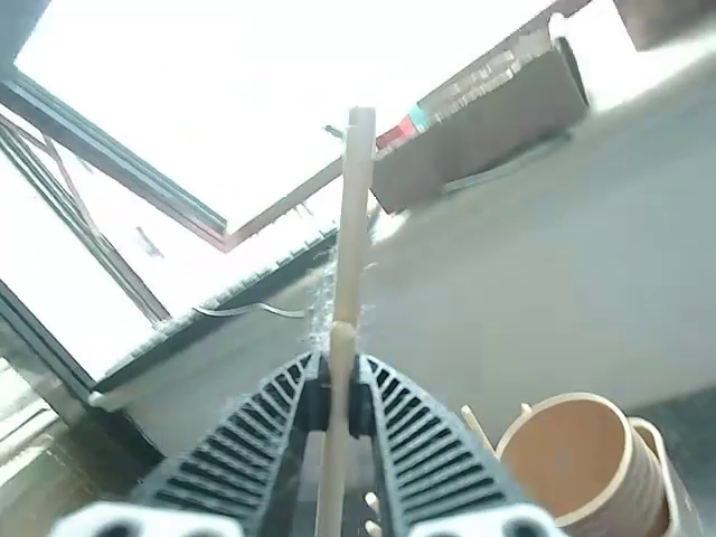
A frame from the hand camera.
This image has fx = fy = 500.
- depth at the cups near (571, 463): 28.4 cm
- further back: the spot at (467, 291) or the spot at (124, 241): The spot at (124, 241)
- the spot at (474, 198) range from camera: 41.5 cm
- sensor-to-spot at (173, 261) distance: 85.0 cm
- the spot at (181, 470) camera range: 8.7 cm
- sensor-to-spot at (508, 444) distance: 28.0 cm
